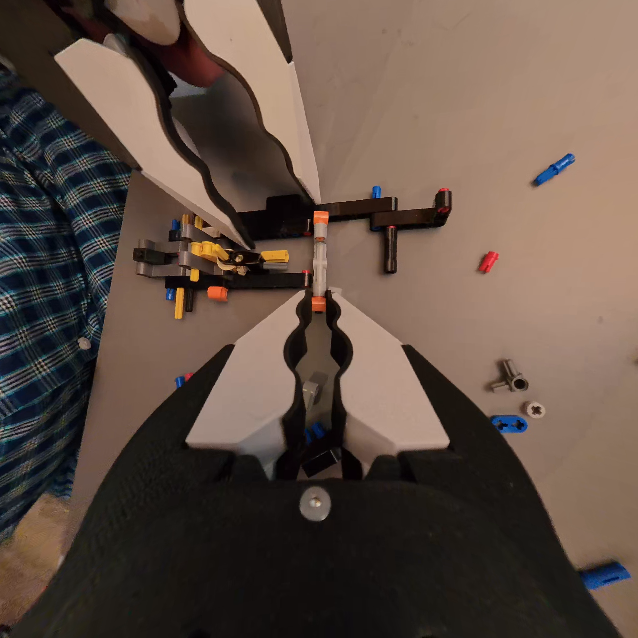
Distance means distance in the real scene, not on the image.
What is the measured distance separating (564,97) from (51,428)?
35.6 centimetres

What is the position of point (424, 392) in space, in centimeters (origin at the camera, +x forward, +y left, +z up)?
(7.7, -3.0, -2.1)

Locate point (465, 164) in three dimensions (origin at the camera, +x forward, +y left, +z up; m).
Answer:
(0.143, -0.078, 0.083)

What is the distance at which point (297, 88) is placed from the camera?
4.69 inches

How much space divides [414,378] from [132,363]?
20.7 cm

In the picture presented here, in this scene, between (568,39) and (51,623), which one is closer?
(51,623)

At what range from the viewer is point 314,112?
0.167m

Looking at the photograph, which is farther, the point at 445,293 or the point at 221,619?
the point at 445,293

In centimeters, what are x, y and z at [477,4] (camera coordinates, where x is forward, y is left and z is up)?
(14.3, -8.5, 16.8)

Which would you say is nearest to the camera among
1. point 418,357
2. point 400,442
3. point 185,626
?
point 185,626

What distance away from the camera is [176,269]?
7.07 inches

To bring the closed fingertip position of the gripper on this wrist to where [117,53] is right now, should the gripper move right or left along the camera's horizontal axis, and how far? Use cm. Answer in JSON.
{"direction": "left", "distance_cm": 7.5}

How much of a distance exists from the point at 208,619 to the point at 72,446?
264mm

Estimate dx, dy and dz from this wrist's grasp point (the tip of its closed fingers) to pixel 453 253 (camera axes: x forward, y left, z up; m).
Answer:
(-0.008, -0.072, 0.020)

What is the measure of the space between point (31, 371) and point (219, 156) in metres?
0.176

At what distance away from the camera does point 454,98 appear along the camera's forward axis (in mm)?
145

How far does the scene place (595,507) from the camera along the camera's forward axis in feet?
0.410

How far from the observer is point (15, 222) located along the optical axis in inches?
6.81

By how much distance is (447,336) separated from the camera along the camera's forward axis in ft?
0.472

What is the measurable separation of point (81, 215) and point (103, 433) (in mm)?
170

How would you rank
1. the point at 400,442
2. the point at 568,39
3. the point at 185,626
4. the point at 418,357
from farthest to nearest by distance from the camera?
the point at 568,39
the point at 418,357
the point at 400,442
the point at 185,626

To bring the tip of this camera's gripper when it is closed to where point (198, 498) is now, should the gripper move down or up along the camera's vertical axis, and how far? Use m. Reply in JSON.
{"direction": "down", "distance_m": 0.048}

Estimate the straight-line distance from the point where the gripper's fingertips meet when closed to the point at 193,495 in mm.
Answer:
115

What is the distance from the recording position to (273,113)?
0.397 feet

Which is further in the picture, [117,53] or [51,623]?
[117,53]

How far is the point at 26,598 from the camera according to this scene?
4.293ft

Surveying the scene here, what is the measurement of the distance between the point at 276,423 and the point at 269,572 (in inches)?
1.16
